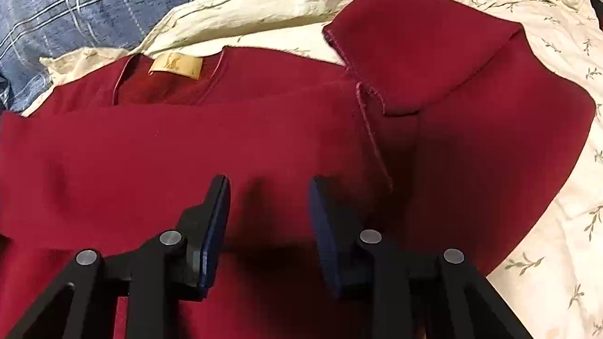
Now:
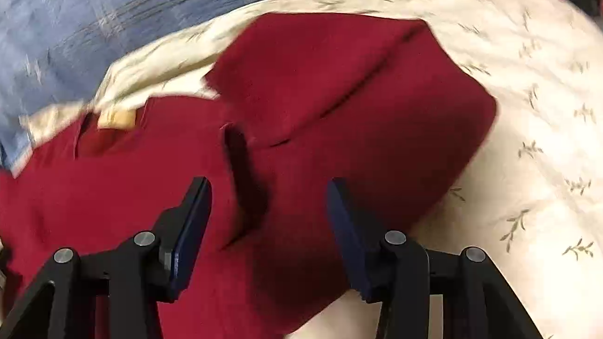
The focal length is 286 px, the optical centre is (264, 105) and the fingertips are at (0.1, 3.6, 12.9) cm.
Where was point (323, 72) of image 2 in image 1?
[447, 51]
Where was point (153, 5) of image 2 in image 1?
out of view
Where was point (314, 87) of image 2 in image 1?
[440, 64]
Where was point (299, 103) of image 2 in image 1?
[428, 77]
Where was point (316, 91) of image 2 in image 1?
[443, 68]
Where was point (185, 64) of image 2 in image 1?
[268, 21]
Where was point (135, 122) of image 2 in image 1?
[201, 74]
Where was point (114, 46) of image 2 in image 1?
out of view
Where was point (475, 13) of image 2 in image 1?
[552, 32]
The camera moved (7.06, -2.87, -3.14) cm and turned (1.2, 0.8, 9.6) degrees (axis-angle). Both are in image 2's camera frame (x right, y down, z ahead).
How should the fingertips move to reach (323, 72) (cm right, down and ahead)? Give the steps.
In image 1: (447, 51)
Lens distortion: too large to triangulate
Depth ~ 19.3 cm
Right of the camera = (x - centre x) * depth / focal length = (323 - 264) * 19.3 / 286 = 4.0 cm
Down from the camera = (y - centre y) * depth / focal length = (72 - 105) * 19.3 / 286 = -2.2 cm
Offset = (right, down, depth) - fingertips = (4.0, -2.2, 19.3) - (0.1, 3.6, 12.9) = (3.9, -5.8, 6.4) cm
Would closing now pinch that exact spot? no
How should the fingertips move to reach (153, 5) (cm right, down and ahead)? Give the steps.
In image 1: out of view, so can't triangulate
Depth ~ 27.3 cm
Right of the camera ~ -11.7 cm
Down from the camera ~ -10.6 cm
Offset = (right, down, depth) - fingertips = (-11.7, -10.6, 27.3) - (0.1, 3.6, 12.9) = (-11.8, -14.2, 14.4) cm
Would closing now pinch that exact spot? no
